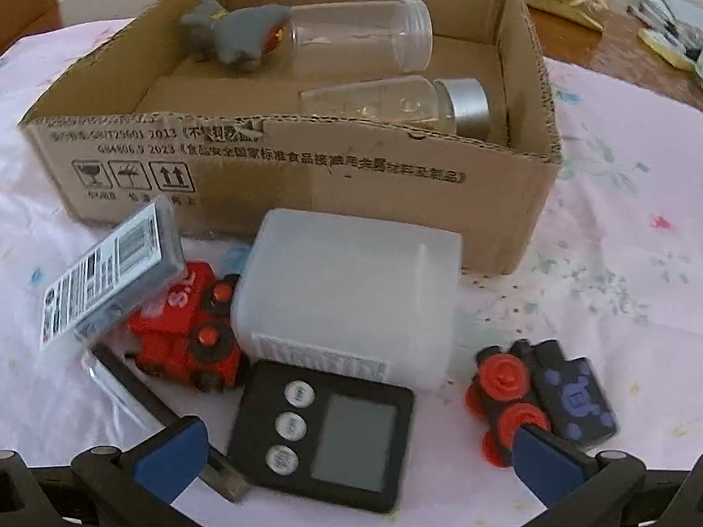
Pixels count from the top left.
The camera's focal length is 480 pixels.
Q: I'd like to know the width of the black timer. Reply in plain English.
A: roughly 2.6 inches
Q: The cardboard box at [139, 122] and the grey toy at [241, 36]: distance? Reply in plain English.
A: About 5.7 inches apart.
Q: Depth of the black timer from the viewer? Reply in plain English.
A: Estimated at 7.0 inches.
